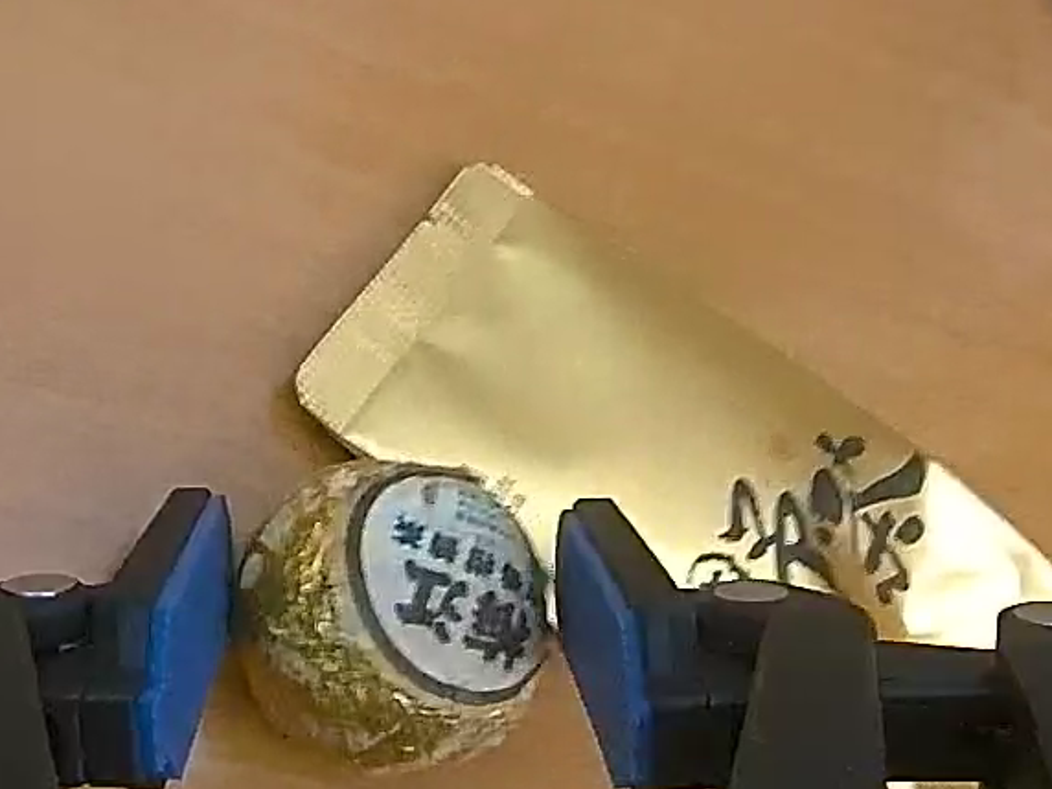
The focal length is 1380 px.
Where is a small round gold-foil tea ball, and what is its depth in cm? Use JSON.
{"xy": [390, 604], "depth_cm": 14.6}
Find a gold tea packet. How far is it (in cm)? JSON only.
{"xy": [525, 355], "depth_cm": 19.4}
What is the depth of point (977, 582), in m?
0.194
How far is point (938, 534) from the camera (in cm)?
19.6
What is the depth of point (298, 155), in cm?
20.9
